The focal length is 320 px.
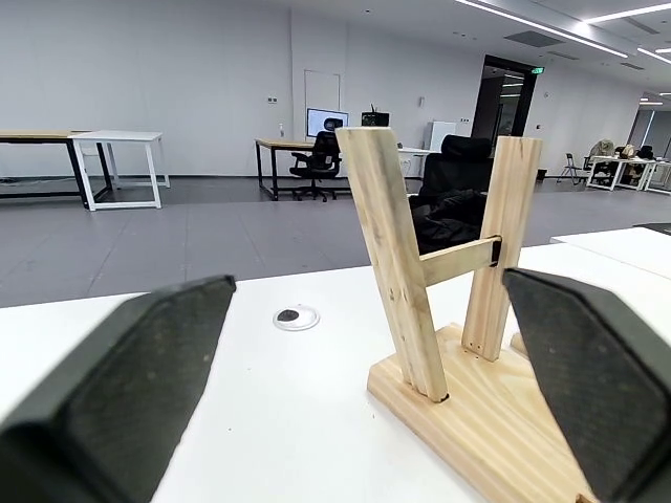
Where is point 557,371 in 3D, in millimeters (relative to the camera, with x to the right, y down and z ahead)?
(47, 23, 71)

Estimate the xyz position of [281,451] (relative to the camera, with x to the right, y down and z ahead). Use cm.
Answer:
(-5.2, 14.6, 25.4)

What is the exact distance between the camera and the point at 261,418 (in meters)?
0.281

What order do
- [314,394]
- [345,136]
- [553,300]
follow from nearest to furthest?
[553,300] < [345,136] < [314,394]

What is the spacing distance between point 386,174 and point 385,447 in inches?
8.51

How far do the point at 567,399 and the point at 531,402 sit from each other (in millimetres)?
250

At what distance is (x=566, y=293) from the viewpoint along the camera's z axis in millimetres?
68

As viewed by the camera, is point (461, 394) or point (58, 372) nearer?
point (58, 372)

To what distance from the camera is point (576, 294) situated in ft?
0.216

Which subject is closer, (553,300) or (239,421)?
(553,300)

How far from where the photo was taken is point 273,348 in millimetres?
366

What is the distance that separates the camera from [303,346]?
1.231ft

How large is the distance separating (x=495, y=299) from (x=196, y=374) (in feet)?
0.929

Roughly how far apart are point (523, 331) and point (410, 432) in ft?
0.747

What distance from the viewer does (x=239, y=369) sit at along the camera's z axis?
33.2 cm

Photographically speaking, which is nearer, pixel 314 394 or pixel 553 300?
pixel 553 300

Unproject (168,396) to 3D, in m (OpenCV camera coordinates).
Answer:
(-0.036, 0.026, 0.065)

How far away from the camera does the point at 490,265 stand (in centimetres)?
28.5

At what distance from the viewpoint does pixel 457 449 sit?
0.236m

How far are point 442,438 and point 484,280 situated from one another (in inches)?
5.63

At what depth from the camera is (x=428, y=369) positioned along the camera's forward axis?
25.0 centimetres

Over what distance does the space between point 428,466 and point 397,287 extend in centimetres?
14.6

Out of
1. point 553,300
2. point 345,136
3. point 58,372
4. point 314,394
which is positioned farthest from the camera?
point 314,394
